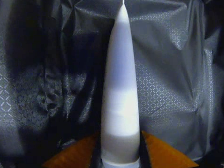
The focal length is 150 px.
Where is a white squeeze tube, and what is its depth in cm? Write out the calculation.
Pixel: (120, 88)
Endpoints: (103, 88), (137, 88)
Apparent size = 137 - 103 = 34 px
True size ≈ 2.7 cm
Distance from the camera = focal length * true size / apparent size = 150 * 2.7 / 34 = 11.9 cm
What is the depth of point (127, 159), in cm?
9.7
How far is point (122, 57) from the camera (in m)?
0.122
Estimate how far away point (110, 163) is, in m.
0.097
